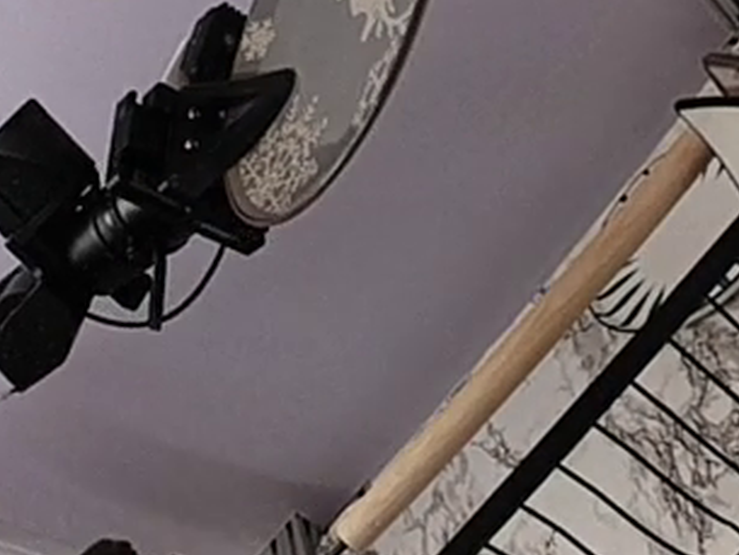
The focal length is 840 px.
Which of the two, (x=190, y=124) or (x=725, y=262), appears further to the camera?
(x=190, y=124)

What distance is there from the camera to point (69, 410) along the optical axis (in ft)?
2.675

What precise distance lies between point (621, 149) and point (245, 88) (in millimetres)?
529

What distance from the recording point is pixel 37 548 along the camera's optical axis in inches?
24.17

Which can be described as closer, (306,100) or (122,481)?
(306,100)

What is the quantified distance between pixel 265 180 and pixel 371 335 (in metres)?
0.464

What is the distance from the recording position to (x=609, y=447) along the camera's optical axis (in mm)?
569

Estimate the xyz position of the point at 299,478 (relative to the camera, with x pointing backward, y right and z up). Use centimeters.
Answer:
(-88.4, -7.8, -21.6)

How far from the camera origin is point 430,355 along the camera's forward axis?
2.844 ft

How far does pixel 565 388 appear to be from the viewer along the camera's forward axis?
65.3 centimetres

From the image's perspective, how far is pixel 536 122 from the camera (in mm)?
812

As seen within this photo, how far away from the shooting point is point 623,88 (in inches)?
32.22

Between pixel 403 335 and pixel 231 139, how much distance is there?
467mm

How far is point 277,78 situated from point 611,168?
52.5 centimetres

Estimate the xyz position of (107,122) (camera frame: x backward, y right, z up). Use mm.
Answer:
(-740, -244, 137)

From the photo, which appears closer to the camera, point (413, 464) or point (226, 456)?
point (413, 464)

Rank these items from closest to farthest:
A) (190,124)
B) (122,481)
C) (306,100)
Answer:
(306,100) < (190,124) < (122,481)

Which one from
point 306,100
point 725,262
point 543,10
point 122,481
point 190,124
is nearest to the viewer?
point 725,262

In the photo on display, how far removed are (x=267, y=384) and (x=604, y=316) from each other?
357 millimetres

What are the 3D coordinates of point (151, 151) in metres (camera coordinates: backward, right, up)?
(-0.434, -0.117, 0.065)

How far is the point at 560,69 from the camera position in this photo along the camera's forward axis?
79.9cm

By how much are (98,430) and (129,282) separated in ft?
1.277

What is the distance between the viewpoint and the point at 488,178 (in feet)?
2.692
